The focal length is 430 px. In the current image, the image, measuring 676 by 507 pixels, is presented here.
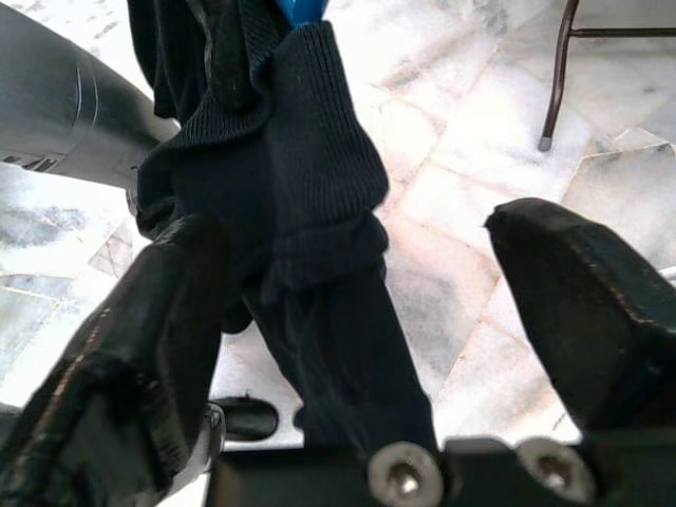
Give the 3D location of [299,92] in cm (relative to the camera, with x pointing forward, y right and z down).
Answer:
(11.9, -1.1, -4.4)

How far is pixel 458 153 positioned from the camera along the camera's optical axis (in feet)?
2.936

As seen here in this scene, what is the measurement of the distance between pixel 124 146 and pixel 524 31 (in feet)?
3.349

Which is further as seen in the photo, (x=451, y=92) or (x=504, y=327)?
(x=451, y=92)

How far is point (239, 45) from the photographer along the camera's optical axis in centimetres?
12.7

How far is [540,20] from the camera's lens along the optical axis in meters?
1.016

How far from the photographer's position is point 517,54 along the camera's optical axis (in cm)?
98.1

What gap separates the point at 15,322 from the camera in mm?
763

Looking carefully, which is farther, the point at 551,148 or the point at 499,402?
the point at 551,148

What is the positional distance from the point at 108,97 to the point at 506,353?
694 millimetres

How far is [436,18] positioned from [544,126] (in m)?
0.382

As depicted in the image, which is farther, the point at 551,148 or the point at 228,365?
the point at 551,148

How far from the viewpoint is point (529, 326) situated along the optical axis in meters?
0.087

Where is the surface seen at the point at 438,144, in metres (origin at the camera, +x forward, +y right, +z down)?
(0.905, 0.215, -0.223)

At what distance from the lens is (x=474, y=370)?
0.729 meters

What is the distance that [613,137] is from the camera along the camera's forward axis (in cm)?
89.4

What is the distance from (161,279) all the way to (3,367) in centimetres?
88.5

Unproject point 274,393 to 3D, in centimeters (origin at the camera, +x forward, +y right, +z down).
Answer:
(70.2, -10.5, 23.9)

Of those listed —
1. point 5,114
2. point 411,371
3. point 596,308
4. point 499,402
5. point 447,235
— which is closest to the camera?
point 596,308

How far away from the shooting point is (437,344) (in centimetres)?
75.3

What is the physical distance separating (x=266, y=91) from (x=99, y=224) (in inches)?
32.71

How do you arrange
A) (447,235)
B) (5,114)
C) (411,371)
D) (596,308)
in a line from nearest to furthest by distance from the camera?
(596,308), (411,371), (5,114), (447,235)

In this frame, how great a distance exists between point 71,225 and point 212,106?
840mm
